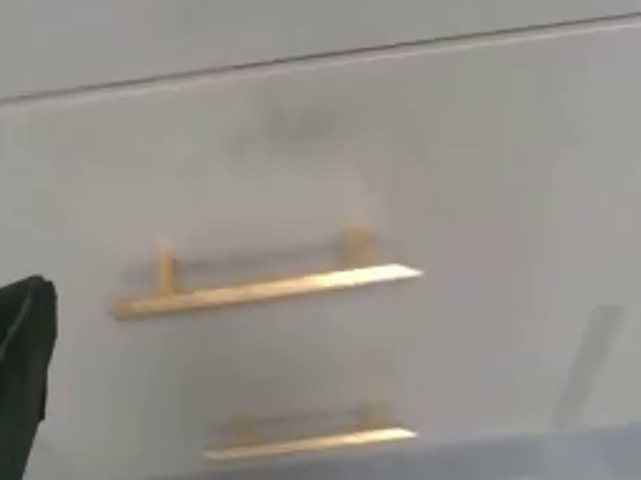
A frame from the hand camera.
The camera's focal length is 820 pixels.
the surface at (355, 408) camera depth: 59.4 centimetres
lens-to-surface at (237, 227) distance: 40.6 centimetres
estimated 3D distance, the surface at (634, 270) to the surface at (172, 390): 29.9 centimetres
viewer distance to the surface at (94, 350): 48.6 centimetres
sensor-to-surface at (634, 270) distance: 48.9 centimetres
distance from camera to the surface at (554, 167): 40.1 centimetres
